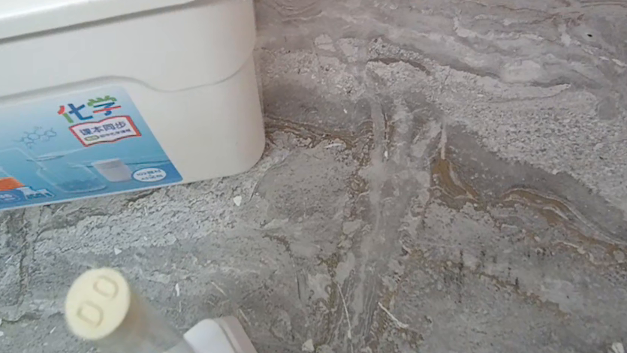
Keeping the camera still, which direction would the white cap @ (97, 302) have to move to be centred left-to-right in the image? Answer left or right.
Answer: right
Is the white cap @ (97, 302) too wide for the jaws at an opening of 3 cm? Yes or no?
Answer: no
